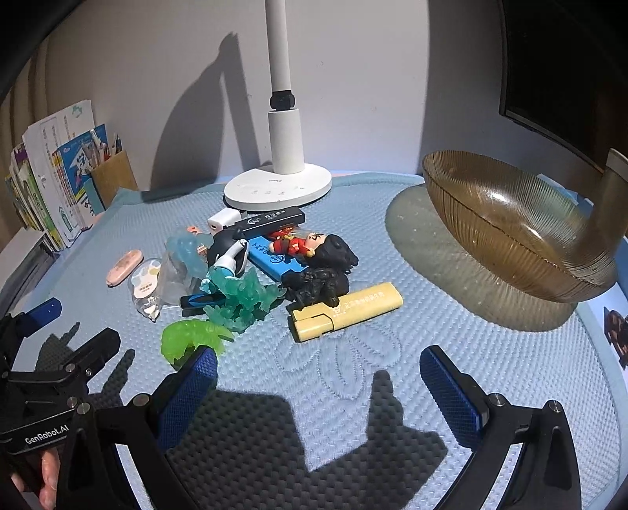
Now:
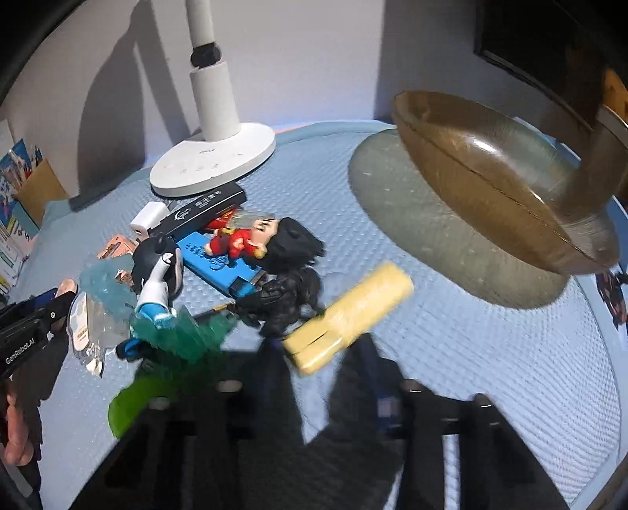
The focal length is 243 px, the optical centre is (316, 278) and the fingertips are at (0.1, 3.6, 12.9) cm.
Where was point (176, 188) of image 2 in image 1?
[247, 203]
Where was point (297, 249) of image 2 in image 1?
[337, 256]
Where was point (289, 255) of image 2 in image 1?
[331, 259]
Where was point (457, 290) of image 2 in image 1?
[457, 307]
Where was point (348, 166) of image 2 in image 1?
[386, 210]
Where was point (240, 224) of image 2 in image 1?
[297, 237]
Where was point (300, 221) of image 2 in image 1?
[343, 239]
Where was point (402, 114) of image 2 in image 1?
[428, 170]
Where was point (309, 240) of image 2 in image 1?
[347, 252]
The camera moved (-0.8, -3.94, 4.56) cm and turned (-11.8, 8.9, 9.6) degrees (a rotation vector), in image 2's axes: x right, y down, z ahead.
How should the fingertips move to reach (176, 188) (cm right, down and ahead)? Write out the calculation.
In image 1: (247, 203)
Lens distortion: too large to triangulate
Estimated depth ≈ 19.4 cm
Right of the camera ≈ -13.5 cm
Down from the camera ≈ -8.6 cm
From the fingertips = (right, down, depth) − fingertips = (-13.5, -8.6, 19.4) − (0.1, 3.6, 12.9) = (-13.6, -12.2, 6.5) cm
Between the fingers? no
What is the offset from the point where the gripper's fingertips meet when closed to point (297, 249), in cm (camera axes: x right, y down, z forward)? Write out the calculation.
In image 1: (337, 256)
Lens distortion: small
With the camera's turn undone = (337, 256) rotated by (11.8, -8.9, -9.6) degrees = (291, 204)
Disparity in y = 204 − 249 = -45 px
Pixels from centre = 204 − 278 = -74 px
Depth = (focal length × move down − pixels from centre × move ahead) / disparity = (243 × (-3.94) − (-74) × 4.56) / (-45) = (-957.42 − (-337.44)) / (-45) = -619.98 / (-45) = 13.8 cm
Right of the camera = (x − centre x) × depth / focal length = (297 − 316) × 13.8 / 243 = -1.1 cm
Down from the camera = (y − centre y) × depth / focal length = (249 − 278) × 13.8 / 243 = -1.6 cm
From the fingertips = (right, down, depth) − fingertips = (-1.1, -1.6, 13.8) − (0.1, 3.6, 12.9) = (-1.2, -5.2, 0.9) cm
Between the fingers? no
